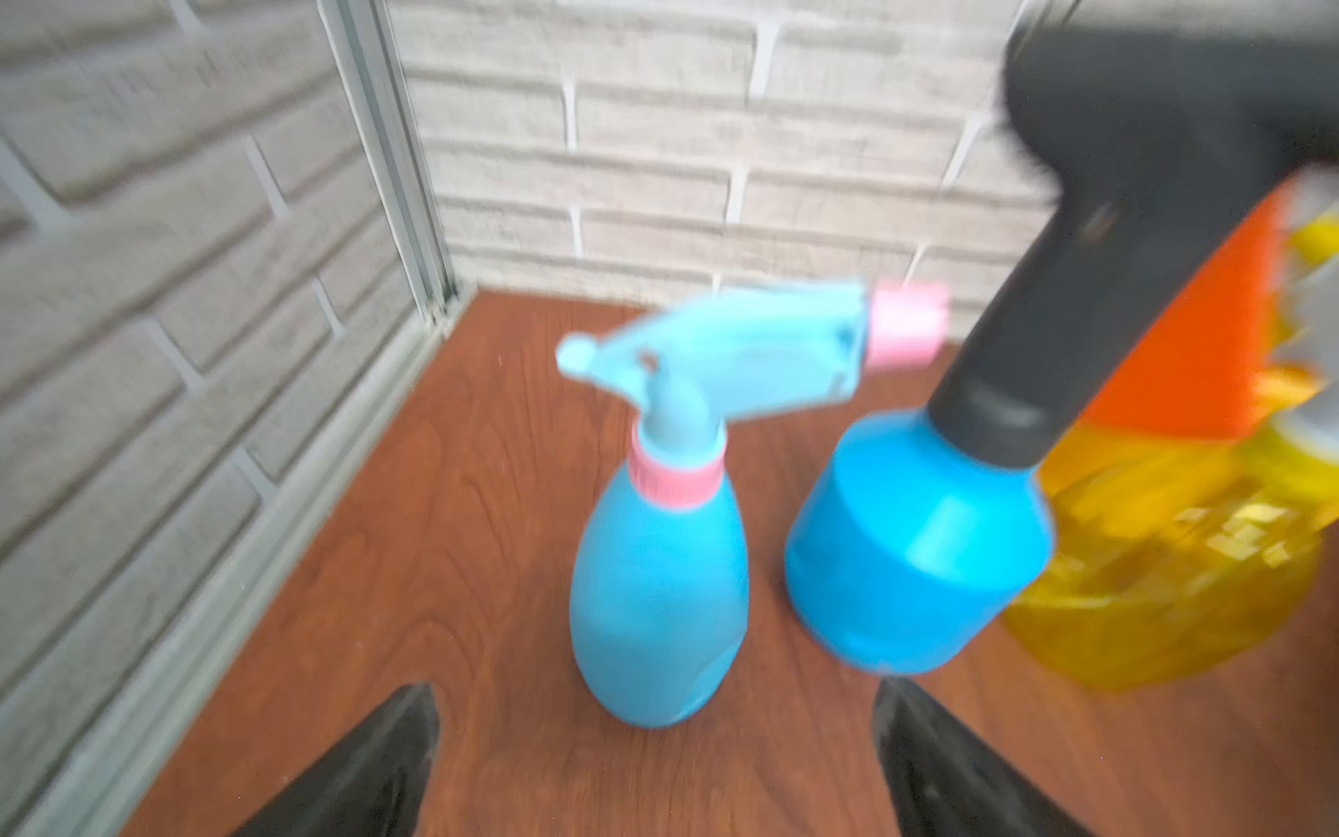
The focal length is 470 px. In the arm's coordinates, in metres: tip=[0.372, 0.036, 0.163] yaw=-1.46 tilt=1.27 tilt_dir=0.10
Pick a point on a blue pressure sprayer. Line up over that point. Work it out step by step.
Blue pressure sprayer: pixel (741, 356)
Where the gripper would land: (640, 826)
Gap right in the picture ≈ 0.017 m
Gap up in the picture ≈ 0.057 m
Picture right, in the arm's axes = (cos(yaw), sin(yaw)) = (cos(-1.46), sin(-1.46)) = (0.111, -0.994)
Picture up, in the arm's axes = (-sin(yaw), cos(yaw)) = (0.994, 0.111)
Move = gap right × picture right + gap up × picture up = 0.017 × (0.111, -0.994) + 0.057 × (0.994, 0.111) = (0.059, -0.011) m
New position = tip + move = (0.372, 0.036) + (0.059, -0.011) = (0.431, 0.025) m
Length of the move = √(0.059² + (-0.011)²) = 0.060 m
Lined up to begin with (within 0.02 m)? 0.060 ≥ 0.02, so no
